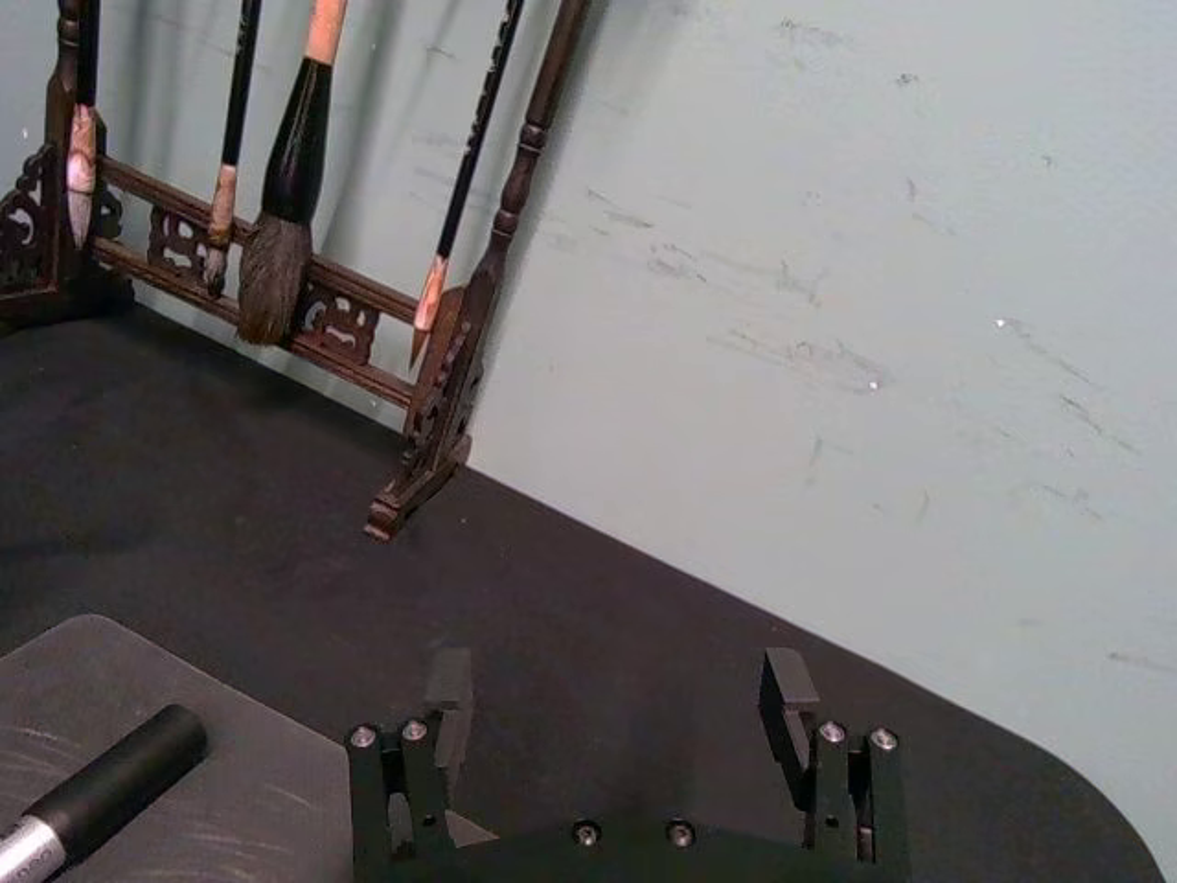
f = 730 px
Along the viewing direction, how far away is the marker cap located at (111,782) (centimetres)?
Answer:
Looks like 21 centimetres.
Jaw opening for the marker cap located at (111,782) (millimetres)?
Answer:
It's about 20 millimetres across.
